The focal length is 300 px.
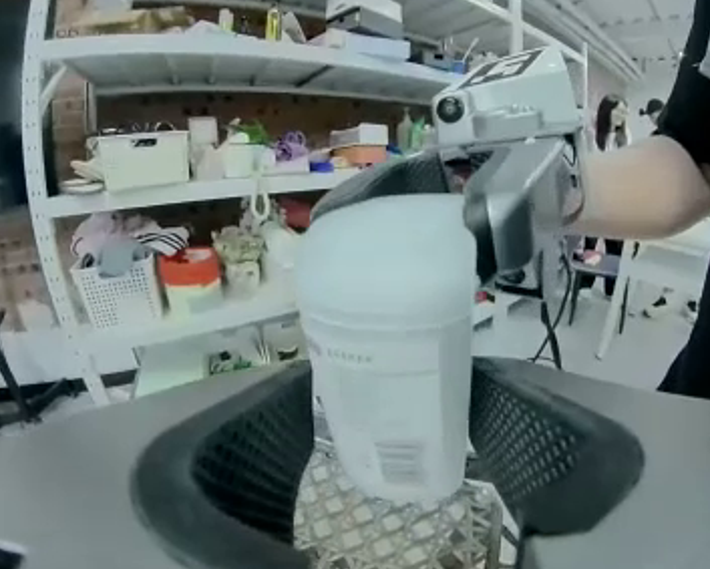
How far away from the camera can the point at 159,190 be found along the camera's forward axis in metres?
0.762

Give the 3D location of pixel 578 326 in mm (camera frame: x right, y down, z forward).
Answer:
(1480, 354, 1762)

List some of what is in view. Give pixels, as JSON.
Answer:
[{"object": "white metal shelving", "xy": [246, 59]}, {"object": "white translucent plastic cylinder container", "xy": [387, 320]}]

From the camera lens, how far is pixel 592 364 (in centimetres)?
142.9

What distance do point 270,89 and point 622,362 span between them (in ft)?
7.919

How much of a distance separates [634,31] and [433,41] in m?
3.408

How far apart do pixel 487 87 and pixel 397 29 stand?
1188 mm

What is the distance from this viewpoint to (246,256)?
111.7 cm

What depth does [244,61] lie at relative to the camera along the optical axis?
0.841m

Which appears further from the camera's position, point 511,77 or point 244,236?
point 244,236

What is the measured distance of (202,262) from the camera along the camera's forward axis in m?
0.911

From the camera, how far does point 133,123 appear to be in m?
1.094

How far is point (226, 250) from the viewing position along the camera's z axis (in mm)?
1101

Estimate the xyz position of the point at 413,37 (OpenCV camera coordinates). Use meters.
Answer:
(0.333, -1.538, 1.469)

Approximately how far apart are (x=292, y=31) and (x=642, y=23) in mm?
4523

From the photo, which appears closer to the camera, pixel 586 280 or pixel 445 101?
pixel 445 101

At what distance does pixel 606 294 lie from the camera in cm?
201.7

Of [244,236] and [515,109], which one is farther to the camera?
[244,236]
